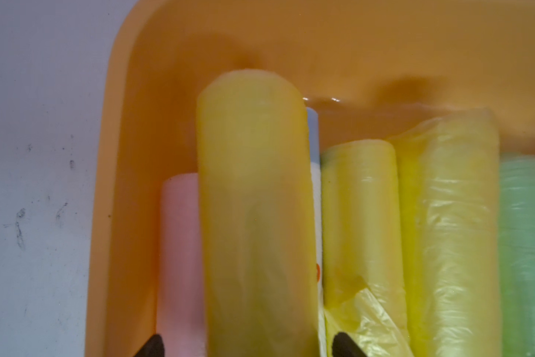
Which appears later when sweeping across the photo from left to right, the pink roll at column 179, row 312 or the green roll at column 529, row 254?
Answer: The green roll.
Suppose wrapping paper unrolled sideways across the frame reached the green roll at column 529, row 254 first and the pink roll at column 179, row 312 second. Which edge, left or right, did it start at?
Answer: Right.
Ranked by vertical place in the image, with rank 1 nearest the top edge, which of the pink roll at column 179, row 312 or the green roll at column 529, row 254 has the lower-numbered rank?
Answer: The green roll.
